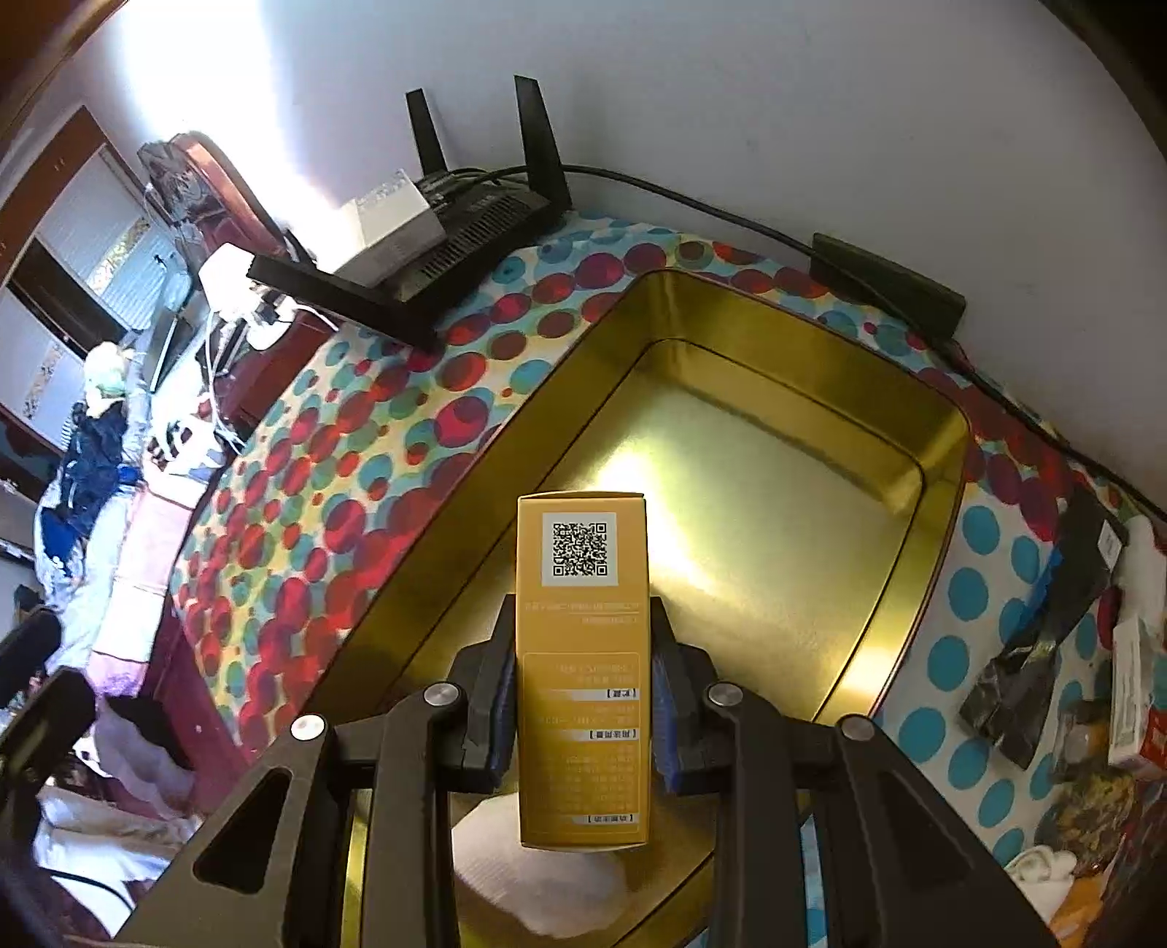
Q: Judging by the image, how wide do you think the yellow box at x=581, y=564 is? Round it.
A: approx. 0.03 m
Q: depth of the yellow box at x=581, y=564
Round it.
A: approx. 0.10 m
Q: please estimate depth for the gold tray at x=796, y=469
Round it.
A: approx. 0.18 m
